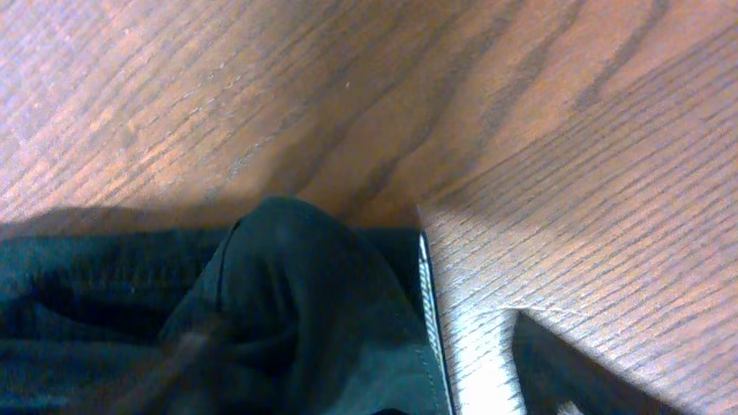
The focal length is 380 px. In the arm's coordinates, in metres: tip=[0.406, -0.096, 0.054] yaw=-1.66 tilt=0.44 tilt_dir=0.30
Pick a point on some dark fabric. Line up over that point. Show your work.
Dark fabric: at (308, 281)
Where the gripper would land: (389, 290)
Gap right in the picture ≈ -0.031 m
Gap up in the picture ≈ 0.003 m
Picture right, in the arm's axes = (cos(yaw), sin(yaw)) = (cos(-1.66), sin(-1.66)) = (-0.089, -0.996)
Picture up, in the arm's axes = (-sin(yaw), cos(yaw)) = (0.996, -0.089)
Move = gap right × picture right + gap up × picture up = -0.031 × (-0.089, -0.996) + 0.003 × (0.996, -0.089) = (0.006, 0.031) m
Target = tip + move = (0.406, -0.096) + (0.006, 0.031) = (0.412, -0.065) m
Length of the move = √(0.006² + 0.031²) = 0.032 m
Lined up already (within 0.02 m)? 0.032 ≥ 0.02, so no
